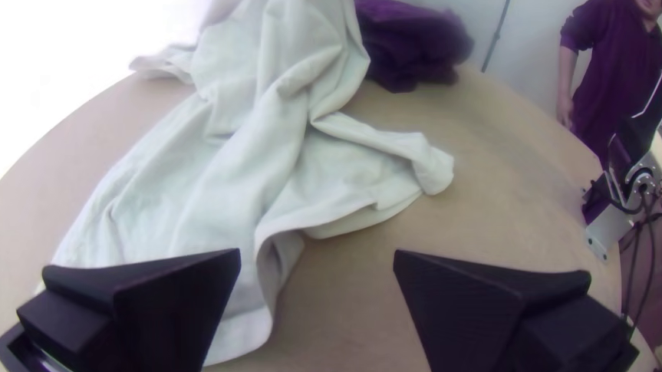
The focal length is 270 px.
the point at (194,288) distance from the t-shirt at (227,162) = 12.0 cm
the t-shirt at (227,162) observed depth = 17.3 cm
the point at (219,179) depth = 16.7 cm
camera range to the point at (151,210) = 15.9 cm
the point at (175,186) compared to the point at (220,290), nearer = The point at (220,290)
the point at (449,194) depth (from camera) = 20.8 cm
